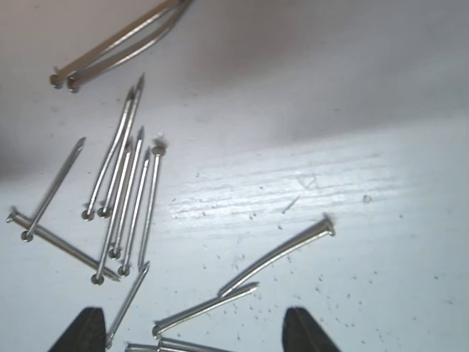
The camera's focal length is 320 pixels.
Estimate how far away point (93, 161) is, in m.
0.17
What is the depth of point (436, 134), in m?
0.12
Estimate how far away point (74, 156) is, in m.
0.17
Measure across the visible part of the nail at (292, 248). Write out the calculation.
Physical size ≈ 6.9 cm
Edge pixels: (220, 296), (332, 223)
Apparent size = √((332 - 220)² + (296 - 223)²) = 134 px
